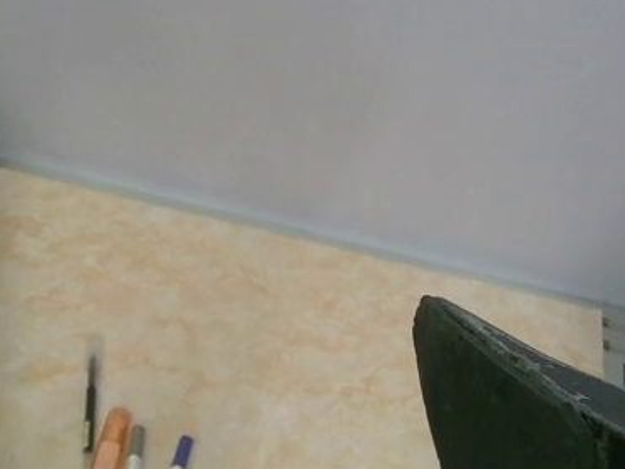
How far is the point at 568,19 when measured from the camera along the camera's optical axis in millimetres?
622

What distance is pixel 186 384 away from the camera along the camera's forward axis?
2.354 ft

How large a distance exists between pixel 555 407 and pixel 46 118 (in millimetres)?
847

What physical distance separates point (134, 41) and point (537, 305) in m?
0.52

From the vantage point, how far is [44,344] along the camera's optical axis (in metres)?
0.73

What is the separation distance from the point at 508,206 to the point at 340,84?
0.722ft

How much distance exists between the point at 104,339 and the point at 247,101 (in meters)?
0.29

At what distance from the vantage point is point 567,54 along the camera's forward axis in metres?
0.64

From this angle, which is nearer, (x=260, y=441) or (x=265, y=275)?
(x=260, y=441)

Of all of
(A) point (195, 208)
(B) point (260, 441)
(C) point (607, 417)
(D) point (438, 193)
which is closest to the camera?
(C) point (607, 417)

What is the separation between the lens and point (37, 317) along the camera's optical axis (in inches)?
29.50

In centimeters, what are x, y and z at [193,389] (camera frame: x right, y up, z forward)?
(-11.9, -15.4, 71.5)

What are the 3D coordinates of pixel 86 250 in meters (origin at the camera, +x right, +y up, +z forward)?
(-0.262, -0.019, 0.814)

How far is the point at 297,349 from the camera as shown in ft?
2.48

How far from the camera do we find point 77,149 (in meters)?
0.87

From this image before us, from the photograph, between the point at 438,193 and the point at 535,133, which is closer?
the point at 535,133

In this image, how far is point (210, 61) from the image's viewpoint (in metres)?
0.73

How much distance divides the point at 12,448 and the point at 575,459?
668 millimetres

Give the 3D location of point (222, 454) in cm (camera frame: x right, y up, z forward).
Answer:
(-8.6, -20.5, 67.4)

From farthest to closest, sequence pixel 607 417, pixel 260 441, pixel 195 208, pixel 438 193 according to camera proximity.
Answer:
1. pixel 195 208
2. pixel 438 193
3. pixel 260 441
4. pixel 607 417

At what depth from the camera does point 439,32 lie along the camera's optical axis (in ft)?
2.15

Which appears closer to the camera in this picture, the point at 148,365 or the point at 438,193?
the point at 148,365

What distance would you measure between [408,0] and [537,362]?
573 mm
